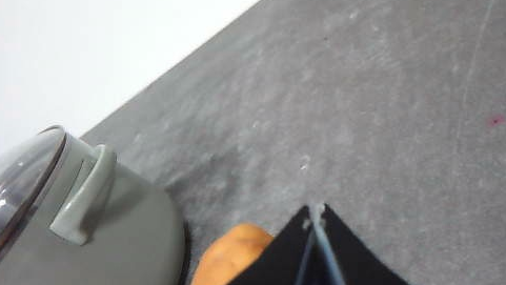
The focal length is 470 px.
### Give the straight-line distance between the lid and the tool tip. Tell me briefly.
Looks like 423 millimeters.

